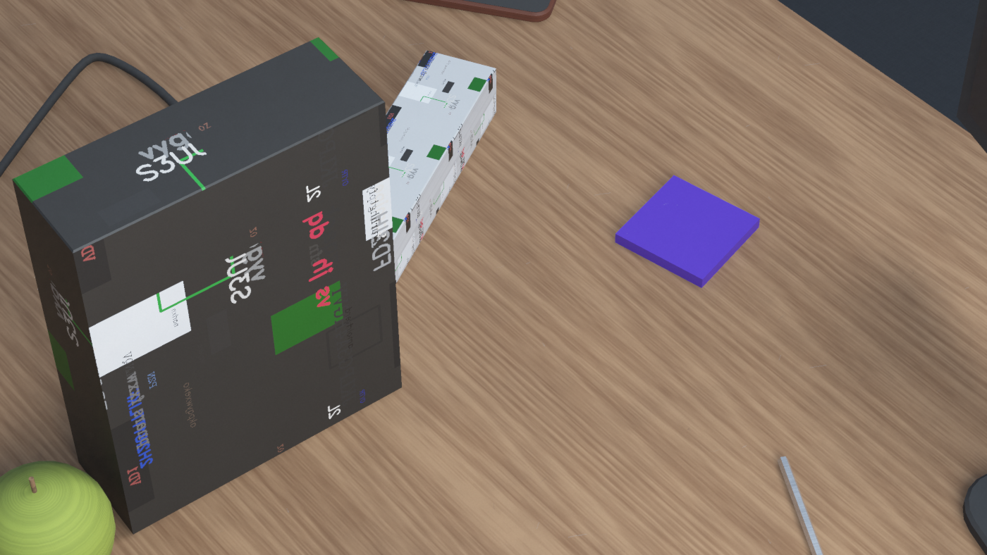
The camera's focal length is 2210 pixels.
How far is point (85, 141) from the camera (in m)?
1.346
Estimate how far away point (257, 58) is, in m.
1.396
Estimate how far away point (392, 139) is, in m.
1.291
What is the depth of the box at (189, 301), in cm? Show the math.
Actual size ≈ 18.4 cm
Opposite edges: (55, 364), (391, 209)
Size in the image = √((391 − 55)² + (364 − 209)²) = 370 px
Distance from the camera = focal length × actual size ÷ size in the image = 2210 × 18.4 ÷ 370 = 109.9 cm
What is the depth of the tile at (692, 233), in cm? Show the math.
Actual size ≈ 6.2 cm
Opposite edges: (642, 206), (732, 254)
Size in the image = √((732 − 642)² + (254 − 206)²) = 102 px
Distance from the camera = focal length × actual size ÷ size in the image = 2210 × 6.2 ÷ 102 = 134.3 cm
